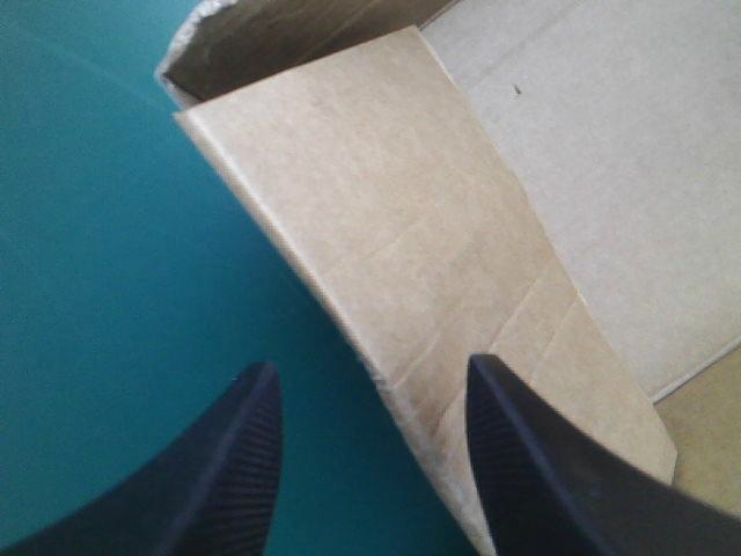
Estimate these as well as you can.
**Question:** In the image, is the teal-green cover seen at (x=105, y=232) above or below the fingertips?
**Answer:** Above.

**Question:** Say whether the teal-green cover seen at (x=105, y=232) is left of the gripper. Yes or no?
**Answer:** Yes.

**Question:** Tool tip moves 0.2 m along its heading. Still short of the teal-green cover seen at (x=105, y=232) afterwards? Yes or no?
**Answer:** No.

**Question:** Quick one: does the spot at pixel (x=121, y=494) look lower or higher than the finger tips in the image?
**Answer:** Lower.

